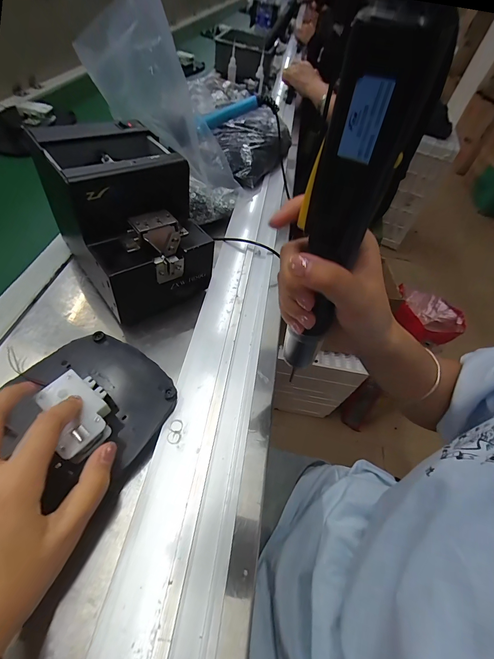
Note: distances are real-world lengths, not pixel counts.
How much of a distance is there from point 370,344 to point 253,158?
1.493 ft

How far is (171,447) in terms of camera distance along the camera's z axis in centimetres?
25.6

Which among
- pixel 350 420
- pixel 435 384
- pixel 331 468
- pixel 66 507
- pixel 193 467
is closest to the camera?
pixel 66 507

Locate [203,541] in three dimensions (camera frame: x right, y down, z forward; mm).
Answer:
(-32, 157, 220)

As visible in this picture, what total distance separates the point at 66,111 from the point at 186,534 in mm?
891

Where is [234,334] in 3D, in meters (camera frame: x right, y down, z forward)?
(-0.014, 0.006, 0.337)

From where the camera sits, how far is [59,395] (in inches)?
9.71

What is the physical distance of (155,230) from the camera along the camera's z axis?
32.2 cm

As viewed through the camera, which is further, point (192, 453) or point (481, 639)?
point (192, 453)

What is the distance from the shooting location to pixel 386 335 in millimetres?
245

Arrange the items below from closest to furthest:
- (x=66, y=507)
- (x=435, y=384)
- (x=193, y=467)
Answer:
1. (x=66, y=507)
2. (x=193, y=467)
3. (x=435, y=384)

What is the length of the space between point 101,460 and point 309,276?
0.190 meters

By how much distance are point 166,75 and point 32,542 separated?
0.492m

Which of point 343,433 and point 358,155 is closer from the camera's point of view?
point 358,155

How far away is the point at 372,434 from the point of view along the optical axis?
111.7 cm

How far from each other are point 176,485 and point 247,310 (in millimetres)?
204

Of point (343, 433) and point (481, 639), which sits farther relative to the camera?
point (343, 433)

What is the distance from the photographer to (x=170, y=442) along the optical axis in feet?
0.847

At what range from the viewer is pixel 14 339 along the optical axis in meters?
0.323

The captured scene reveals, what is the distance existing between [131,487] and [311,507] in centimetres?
22.5

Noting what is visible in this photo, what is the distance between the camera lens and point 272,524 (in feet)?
1.218

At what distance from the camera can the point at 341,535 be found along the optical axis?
0.315m

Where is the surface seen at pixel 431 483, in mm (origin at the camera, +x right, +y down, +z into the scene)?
(131, 109, 212)
